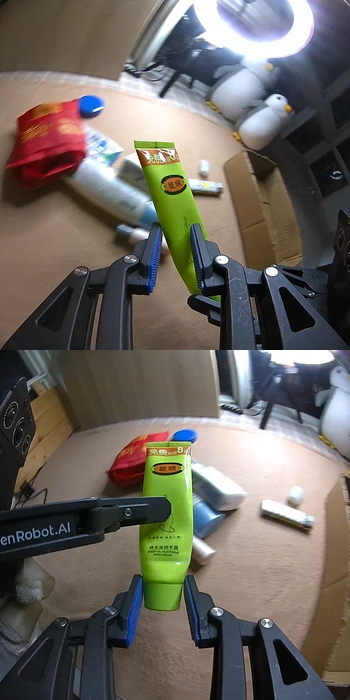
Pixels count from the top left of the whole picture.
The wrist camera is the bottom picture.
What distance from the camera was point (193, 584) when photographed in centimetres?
10.5

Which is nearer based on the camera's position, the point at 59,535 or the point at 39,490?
the point at 59,535

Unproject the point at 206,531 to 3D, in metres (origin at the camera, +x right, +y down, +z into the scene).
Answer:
(0.036, 0.007, 0.189)

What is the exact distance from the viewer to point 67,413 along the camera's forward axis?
1.660 ft

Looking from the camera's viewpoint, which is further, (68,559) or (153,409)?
(153,409)

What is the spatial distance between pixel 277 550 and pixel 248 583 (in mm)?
56

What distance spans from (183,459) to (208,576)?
0.12 metres

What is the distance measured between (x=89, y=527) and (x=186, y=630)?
143 millimetres

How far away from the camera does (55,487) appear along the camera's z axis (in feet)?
1.13

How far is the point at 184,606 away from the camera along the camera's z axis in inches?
6.41

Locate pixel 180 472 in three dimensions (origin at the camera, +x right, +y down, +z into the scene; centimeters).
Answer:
(0.4, -4.1, 12.7)

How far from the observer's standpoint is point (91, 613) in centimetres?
17.3

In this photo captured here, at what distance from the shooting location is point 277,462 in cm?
24.1

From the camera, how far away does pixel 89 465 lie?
34.6 cm

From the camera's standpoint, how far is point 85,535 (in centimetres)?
7.1

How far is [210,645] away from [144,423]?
49.2 cm
